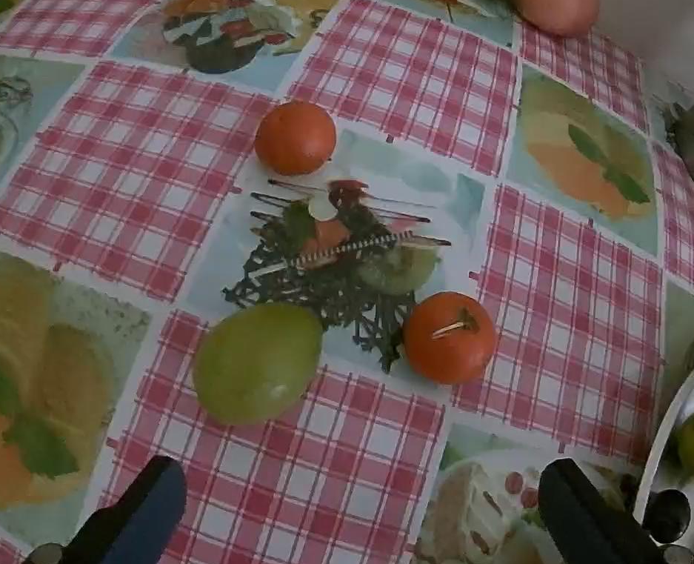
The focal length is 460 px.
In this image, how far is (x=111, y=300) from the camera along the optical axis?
17.7 centimetres

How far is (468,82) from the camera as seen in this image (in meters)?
0.26

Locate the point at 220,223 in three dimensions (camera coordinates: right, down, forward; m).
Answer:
(-0.057, -0.027, 0.198)

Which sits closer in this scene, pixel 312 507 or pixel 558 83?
pixel 312 507

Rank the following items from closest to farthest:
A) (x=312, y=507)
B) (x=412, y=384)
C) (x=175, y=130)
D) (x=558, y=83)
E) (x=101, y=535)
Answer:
(x=101, y=535) → (x=312, y=507) → (x=412, y=384) → (x=175, y=130) → (x=558, y=83)

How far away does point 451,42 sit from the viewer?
0.27m

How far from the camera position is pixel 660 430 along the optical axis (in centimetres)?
16.0

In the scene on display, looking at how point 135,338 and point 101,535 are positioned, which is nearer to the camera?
point 101,535

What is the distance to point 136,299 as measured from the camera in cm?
17.9

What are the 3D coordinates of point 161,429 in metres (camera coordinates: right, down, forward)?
(-0.073, 0.056, 0.161)

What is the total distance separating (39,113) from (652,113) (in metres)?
0.44

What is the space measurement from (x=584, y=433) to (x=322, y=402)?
0.12 meters

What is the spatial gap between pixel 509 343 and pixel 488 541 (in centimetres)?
8.9

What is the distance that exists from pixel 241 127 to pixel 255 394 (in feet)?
0.46

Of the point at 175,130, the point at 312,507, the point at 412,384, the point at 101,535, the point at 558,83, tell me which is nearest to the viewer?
the point at 101,535

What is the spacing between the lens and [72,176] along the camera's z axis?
0.20 metres

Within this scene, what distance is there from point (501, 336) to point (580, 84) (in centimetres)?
21.9

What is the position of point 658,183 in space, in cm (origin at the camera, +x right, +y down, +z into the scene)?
(21.7, -7.5, 26.1)

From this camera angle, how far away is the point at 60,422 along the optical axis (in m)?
0.15

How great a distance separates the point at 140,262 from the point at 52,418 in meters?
0.08

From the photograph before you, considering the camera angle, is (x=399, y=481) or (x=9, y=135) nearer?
(x=399, y=481)

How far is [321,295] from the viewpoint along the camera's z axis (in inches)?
7.58

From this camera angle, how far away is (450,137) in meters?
0.24
